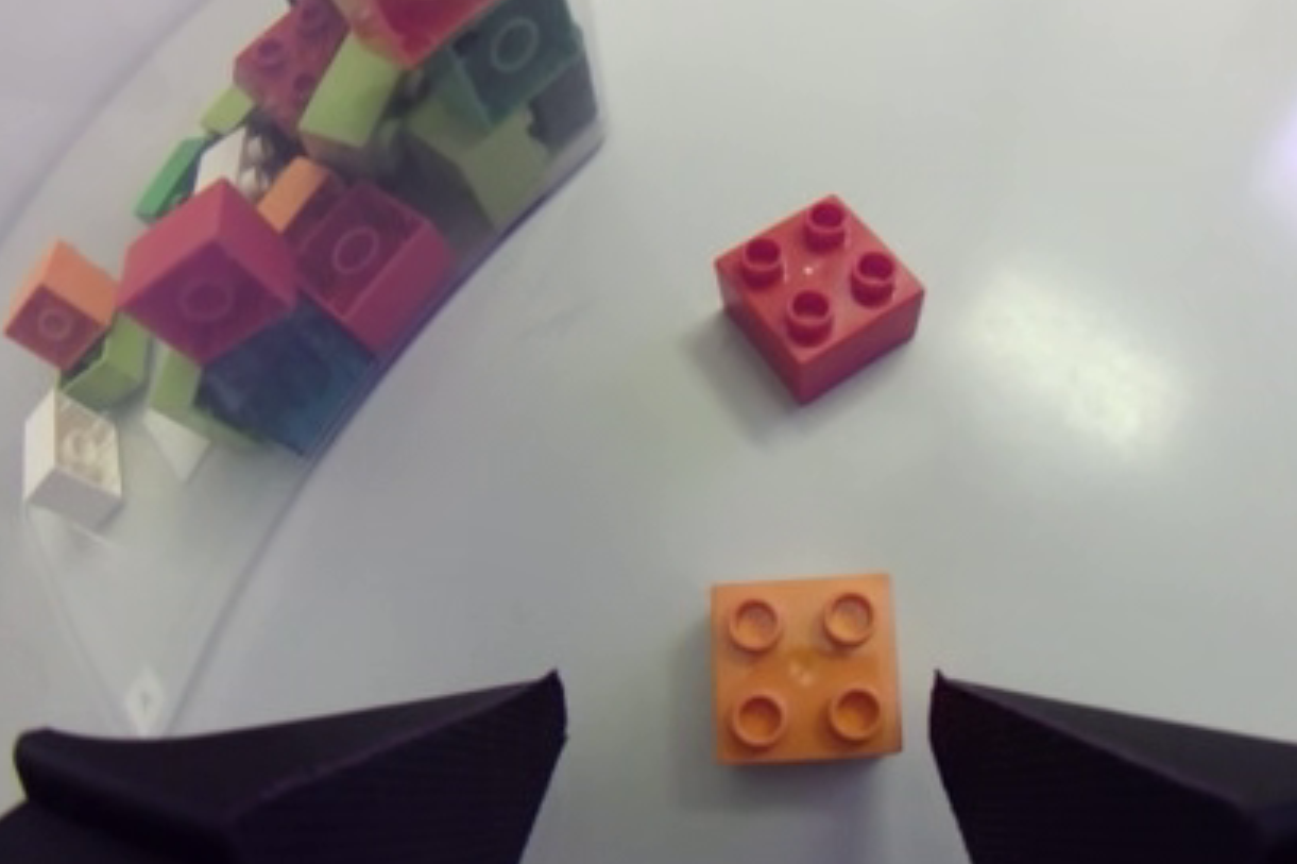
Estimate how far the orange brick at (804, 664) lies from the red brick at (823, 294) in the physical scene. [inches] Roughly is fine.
Roughly 3 in

